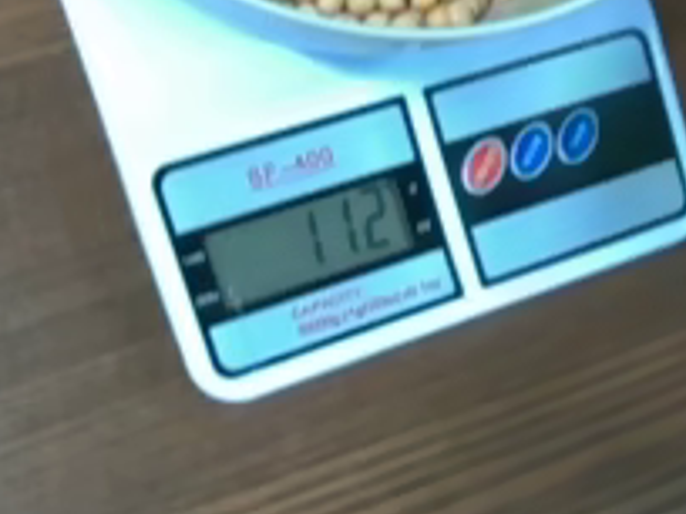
From the camera, how far is the spot at (166, 246), in mm? Just the number. 279
Quick one: depth of the spot at (200, 364), in mm? Just the number. 280
From the camera, how far is the spot at (341, 398), in mm? Just the number. 299
